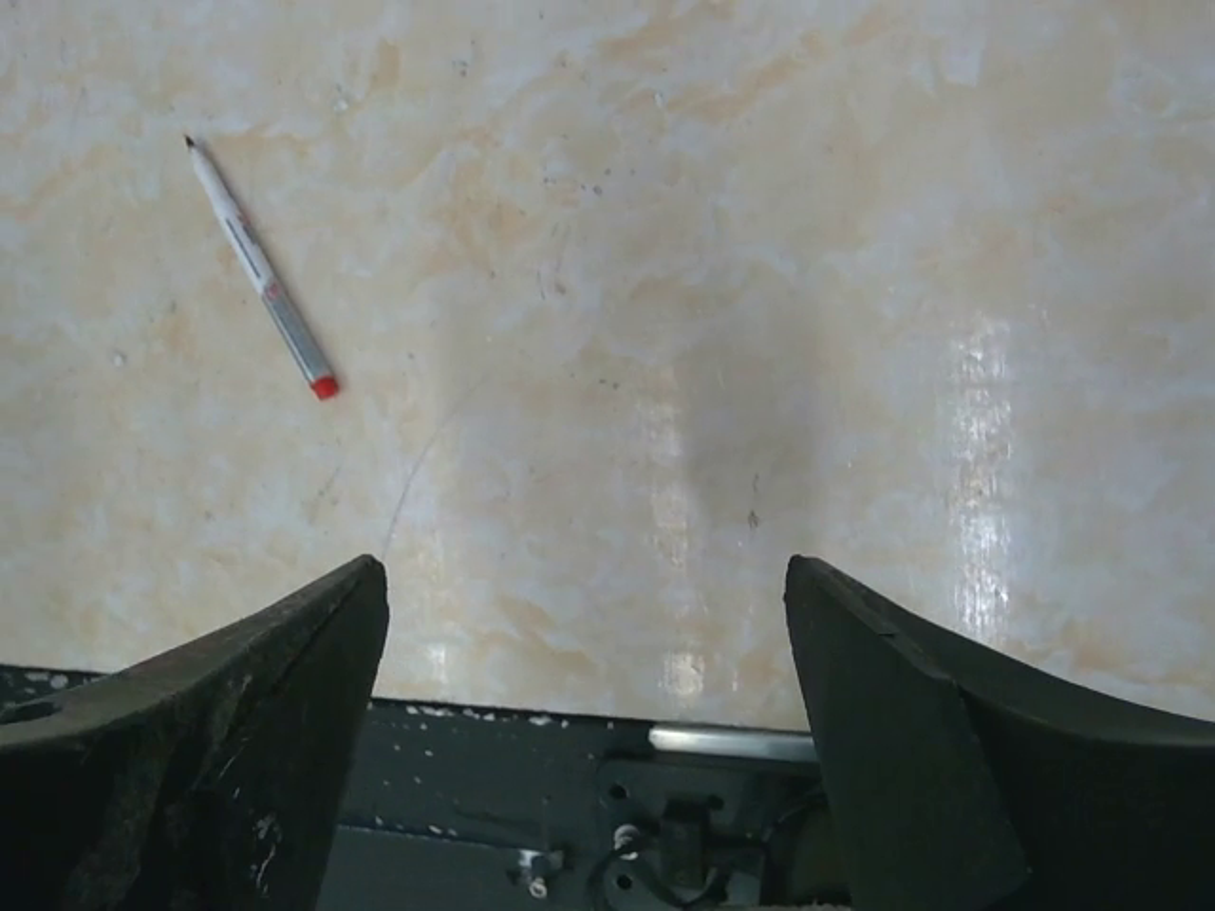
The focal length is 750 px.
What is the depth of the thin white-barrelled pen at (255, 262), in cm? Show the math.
Real size ≈ 13.5 cm
Endpoints: (186, 138), (331, 396)
Size in the image = √((331 − 186)² + (396 − 138)²) = 296 px
Distance = focal length × real size ÷ size in the image = 750 × 13.5 ÷ 296 = 34.2 cm
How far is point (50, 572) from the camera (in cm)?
39.7
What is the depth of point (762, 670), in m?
0.294
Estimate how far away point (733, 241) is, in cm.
27.5
